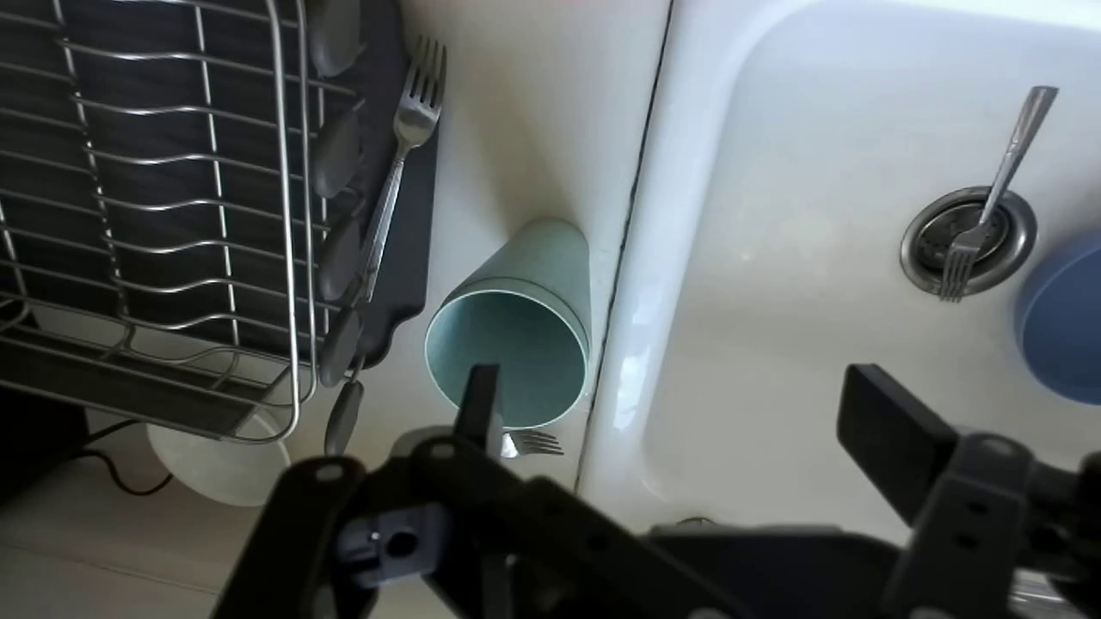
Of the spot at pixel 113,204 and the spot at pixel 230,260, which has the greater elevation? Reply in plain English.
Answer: The spot at pixel 113,204 is higher.
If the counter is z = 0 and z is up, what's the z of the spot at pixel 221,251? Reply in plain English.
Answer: It's 48 mm up.
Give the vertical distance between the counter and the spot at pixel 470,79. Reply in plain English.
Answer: It's 0 mm up.
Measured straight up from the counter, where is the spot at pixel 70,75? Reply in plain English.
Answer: It's 75 mm up.
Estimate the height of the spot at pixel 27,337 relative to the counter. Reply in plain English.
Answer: It's 78 mm up.
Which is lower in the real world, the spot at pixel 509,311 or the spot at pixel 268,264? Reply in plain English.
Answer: The spot at pixel 268,264 is lower.
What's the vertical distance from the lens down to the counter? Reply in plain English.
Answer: It's 425 mm up.
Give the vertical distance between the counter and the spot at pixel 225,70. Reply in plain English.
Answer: Its height is 53 mm.
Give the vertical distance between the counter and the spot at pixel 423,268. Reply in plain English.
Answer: It's 0 mm up.
